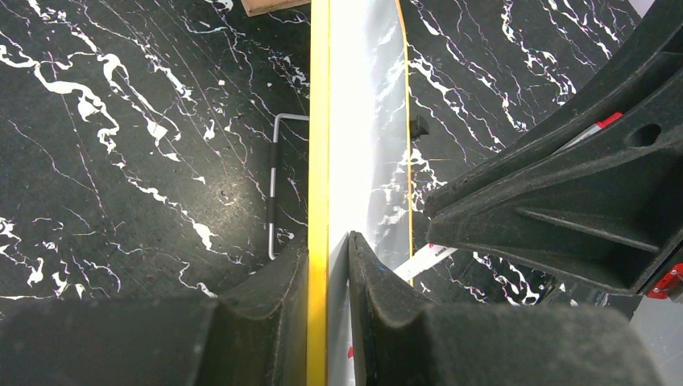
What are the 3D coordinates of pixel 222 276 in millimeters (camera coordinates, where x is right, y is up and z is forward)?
(-108, -77, 334)

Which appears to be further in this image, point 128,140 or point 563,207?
point 128,140

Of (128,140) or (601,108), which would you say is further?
(128,140)

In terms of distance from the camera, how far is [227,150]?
0.350 metres

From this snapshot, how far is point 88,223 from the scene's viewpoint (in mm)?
307

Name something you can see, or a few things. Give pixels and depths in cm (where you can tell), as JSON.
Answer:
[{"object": "hex key", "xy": [273, 182], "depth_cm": 35.8}, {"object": "whiteboard", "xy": [362, 121]}]

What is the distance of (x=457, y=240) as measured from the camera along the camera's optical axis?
14.8cm

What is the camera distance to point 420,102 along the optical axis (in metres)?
0.423

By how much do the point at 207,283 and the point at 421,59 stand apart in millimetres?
357

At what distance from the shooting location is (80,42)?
32.3 centimetres

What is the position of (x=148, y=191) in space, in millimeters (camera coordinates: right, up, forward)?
(-175, 4, 324)

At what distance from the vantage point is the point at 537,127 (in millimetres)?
148

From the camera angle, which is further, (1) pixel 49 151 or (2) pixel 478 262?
(2) pixel 478 262

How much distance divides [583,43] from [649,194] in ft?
1.738

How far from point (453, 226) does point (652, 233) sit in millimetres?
70

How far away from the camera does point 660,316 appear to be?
1.627 ft

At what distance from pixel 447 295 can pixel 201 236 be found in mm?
277

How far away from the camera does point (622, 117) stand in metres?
0.120
